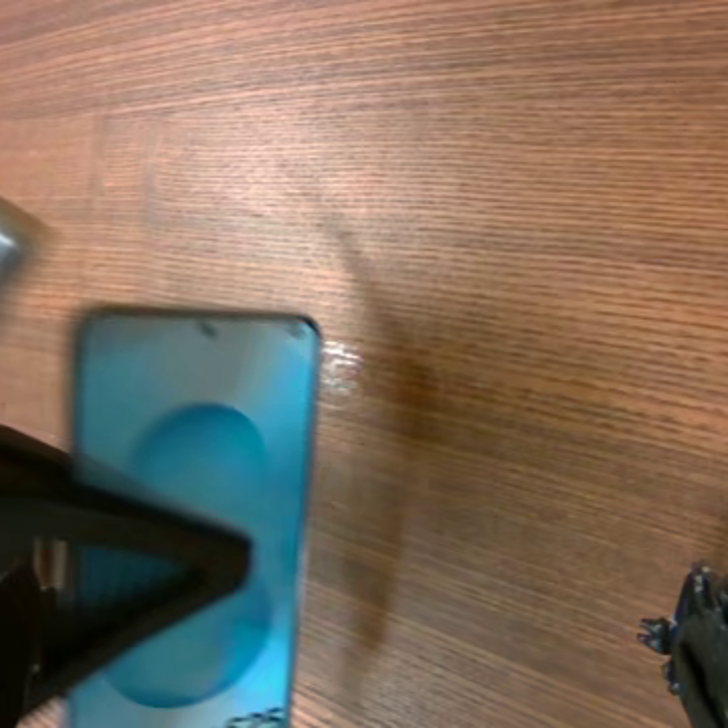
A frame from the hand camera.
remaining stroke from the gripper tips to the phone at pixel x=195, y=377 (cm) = 8.7
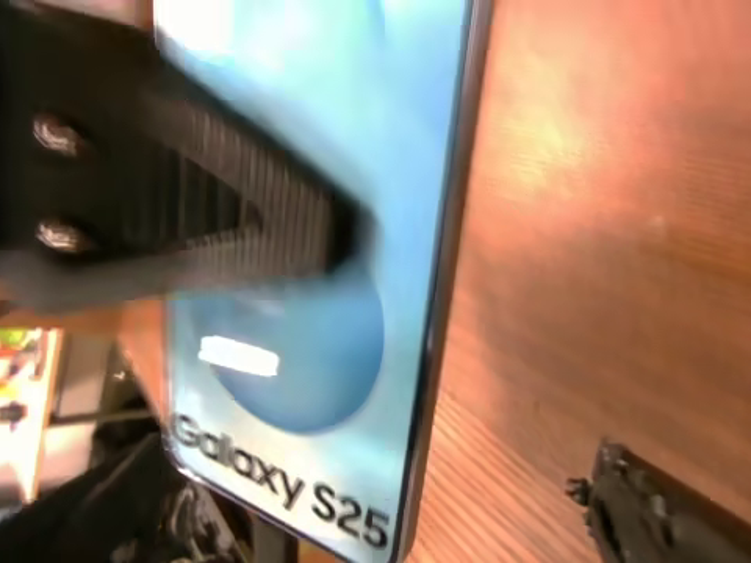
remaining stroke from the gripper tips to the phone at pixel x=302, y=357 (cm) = 1.4
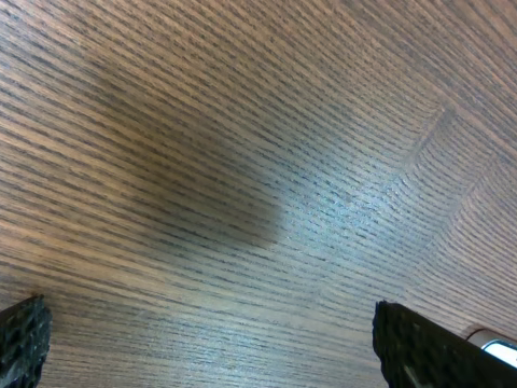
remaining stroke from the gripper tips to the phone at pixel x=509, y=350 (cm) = 5.3
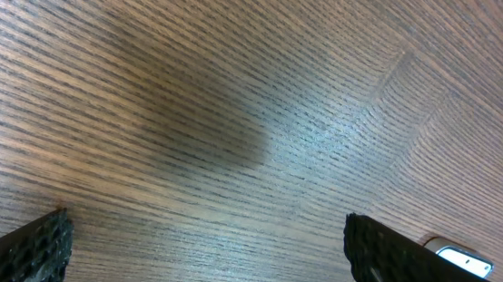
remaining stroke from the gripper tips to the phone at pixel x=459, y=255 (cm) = 5.2
